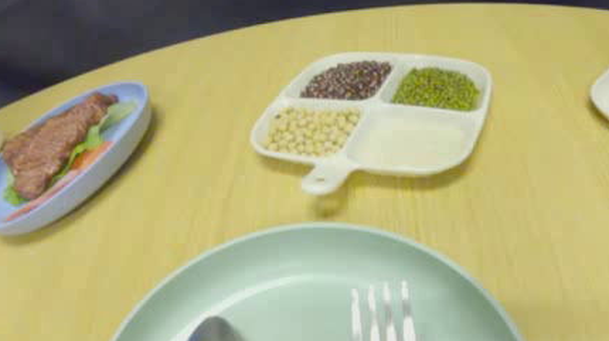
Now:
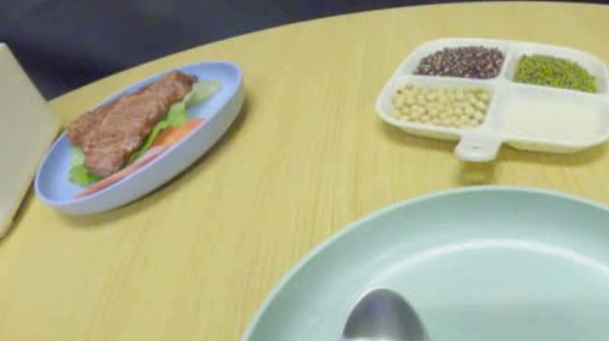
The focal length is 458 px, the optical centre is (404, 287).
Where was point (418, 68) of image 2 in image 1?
[305, 88]
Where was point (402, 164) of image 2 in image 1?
[268, 191]
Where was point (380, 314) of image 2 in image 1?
[209, 340]
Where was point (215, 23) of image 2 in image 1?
[152, 29]
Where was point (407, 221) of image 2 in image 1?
[242, 256]
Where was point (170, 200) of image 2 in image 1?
[80, 224]
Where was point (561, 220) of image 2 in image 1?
[379, 253]
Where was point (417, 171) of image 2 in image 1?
[278, 198]
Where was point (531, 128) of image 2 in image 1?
[390, 153]
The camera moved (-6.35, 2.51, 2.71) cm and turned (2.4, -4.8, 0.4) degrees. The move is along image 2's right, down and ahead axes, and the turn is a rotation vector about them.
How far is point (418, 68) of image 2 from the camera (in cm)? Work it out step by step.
In image 1: (305, 88)
Lens distortion: too large to triangulate
Depth ≈ 32.6 cm
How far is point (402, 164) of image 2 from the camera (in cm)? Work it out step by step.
In image 1: (268, 191)
Lens distortion: too large to triangulate
Depth ≈ 26.2 cm
